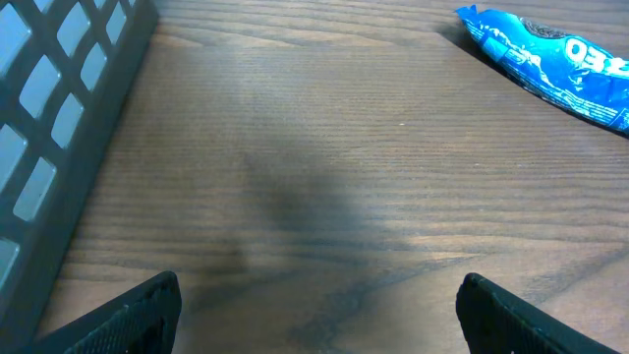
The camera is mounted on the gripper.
- Check whether the blue Oreo pack lies right of the TCP. Reply YES or NO.
= YES
- How far am I from the large grey plastic basket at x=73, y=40, measured at the fingertips, in m? Digits only.
= 0.156
